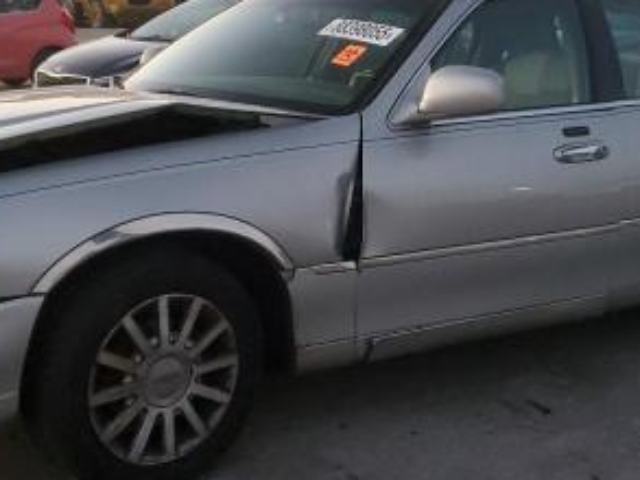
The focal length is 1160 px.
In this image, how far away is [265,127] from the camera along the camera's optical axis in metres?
3.76

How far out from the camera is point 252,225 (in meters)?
3.58

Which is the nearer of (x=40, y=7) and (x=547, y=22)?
(x=547, y=22)

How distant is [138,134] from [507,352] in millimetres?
2186

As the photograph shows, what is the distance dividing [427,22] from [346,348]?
1.21 meters

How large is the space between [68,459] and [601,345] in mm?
2718

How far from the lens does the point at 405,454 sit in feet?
13.0

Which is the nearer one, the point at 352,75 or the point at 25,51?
the point at 352,75

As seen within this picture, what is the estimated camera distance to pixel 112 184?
132 inches

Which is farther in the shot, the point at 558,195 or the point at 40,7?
the point at 40,7

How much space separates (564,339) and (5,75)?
40.1 ft

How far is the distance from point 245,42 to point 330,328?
1.42m

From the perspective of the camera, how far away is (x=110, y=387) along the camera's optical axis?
11.2 ft

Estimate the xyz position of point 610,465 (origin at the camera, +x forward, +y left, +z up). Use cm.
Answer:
(393, -98, -76)

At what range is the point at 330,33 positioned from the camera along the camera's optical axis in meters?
4.40

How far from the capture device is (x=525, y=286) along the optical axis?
4.32 meters

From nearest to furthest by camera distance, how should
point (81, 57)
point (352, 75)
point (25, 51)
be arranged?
point (352, 75), point (81, 57), point (25, 51)

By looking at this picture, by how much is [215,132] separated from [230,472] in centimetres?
111

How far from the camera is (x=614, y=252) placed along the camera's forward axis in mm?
4581

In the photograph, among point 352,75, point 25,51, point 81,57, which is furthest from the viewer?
point 25,51

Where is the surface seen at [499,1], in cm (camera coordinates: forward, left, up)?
(439, -67, 89)

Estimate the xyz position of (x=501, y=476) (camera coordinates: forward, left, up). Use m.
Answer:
(3.82, -0.60, -0.78)

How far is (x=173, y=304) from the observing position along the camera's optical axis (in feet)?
11.4
